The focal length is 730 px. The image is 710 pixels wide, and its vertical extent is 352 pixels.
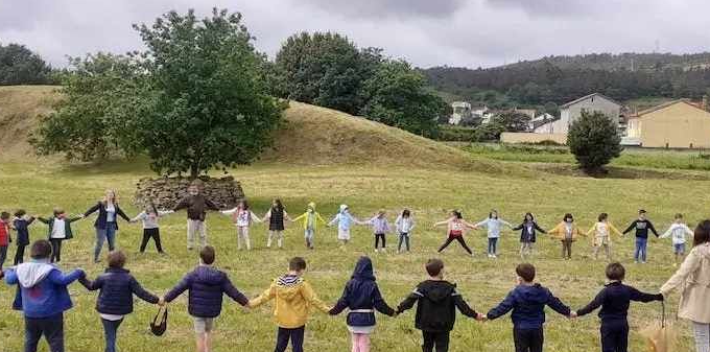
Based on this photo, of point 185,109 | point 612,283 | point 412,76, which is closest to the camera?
point 612,283

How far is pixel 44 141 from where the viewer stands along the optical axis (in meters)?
57.0

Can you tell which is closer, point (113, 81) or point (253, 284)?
point (253, 284)

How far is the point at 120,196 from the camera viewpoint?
38.8 m

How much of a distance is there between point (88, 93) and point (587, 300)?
166 ft

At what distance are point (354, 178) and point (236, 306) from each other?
3046 centimetres

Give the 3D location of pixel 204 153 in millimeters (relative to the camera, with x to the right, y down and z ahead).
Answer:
(-7179, -1089, 34527)

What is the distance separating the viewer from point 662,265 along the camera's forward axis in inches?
899

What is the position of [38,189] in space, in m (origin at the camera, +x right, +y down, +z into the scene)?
(-18.04, 0.78, 41.25)

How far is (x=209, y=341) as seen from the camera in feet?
34.7

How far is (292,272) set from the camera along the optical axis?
33.8 ft

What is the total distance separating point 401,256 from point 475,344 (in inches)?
423

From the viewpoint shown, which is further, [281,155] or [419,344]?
[281,155]

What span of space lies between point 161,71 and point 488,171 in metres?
27.0

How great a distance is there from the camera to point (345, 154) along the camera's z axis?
182ft

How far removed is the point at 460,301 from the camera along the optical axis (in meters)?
9.71

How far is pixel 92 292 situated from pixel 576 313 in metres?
10.7

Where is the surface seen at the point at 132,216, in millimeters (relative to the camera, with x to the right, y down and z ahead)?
(-9679, 1770, 31436)

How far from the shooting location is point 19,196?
37.0m

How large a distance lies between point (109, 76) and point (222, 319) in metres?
48.4

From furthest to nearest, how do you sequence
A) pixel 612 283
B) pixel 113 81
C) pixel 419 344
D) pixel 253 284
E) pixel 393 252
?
1. pixel 113 81
2. pixel 393 252
3. pixel 253 284
4. pixel 419 344
5. pixel 612 283

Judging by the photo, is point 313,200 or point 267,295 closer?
point 267,295

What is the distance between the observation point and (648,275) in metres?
20.7
